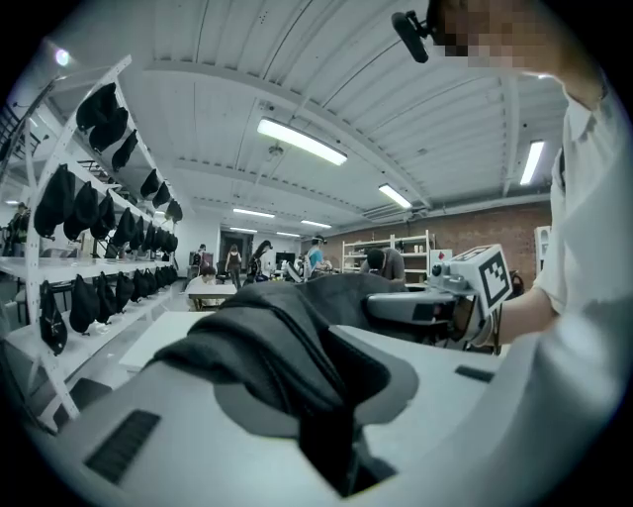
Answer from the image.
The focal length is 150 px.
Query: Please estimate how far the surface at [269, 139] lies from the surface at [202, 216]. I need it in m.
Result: 3.95 metres
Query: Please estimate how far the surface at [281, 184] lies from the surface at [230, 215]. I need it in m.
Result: 2.59 metres
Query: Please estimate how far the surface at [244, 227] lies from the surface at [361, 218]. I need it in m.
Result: 3.97 metres
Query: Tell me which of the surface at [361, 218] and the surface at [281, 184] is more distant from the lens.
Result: the surface at [361, 218]
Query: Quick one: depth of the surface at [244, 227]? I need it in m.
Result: 4.89 metres
